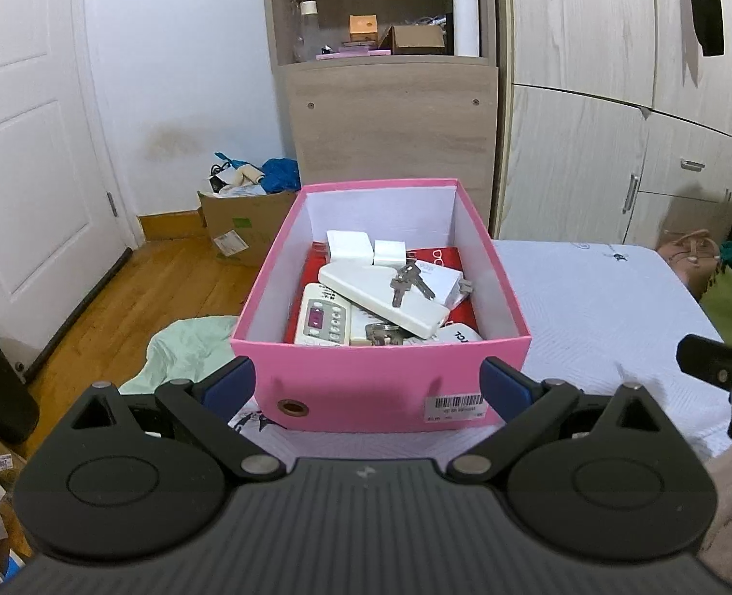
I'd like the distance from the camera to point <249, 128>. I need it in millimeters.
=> Looks like 1062 millimeters.
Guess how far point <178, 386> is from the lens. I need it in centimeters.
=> Looks like 8.8 centimeters.
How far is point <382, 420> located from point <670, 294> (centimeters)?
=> I get 46.0 centimeters.
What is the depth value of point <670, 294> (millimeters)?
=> The depth is 389 millimeters.
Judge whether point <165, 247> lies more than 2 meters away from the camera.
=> No
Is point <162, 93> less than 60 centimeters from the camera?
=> No
